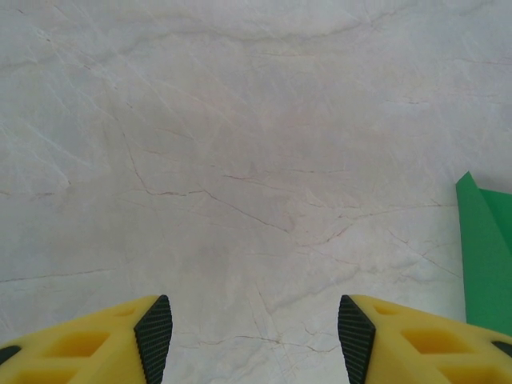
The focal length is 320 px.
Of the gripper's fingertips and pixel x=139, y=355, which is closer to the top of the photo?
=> The gripper's fingertips
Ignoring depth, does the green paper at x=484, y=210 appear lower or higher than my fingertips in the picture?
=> Higher
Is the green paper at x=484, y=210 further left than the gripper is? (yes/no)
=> No
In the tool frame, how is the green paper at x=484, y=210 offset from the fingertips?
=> Right: 0.154 m, down: 0.028 m and forward: 0.112 m
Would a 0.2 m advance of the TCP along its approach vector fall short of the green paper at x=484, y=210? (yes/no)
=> No
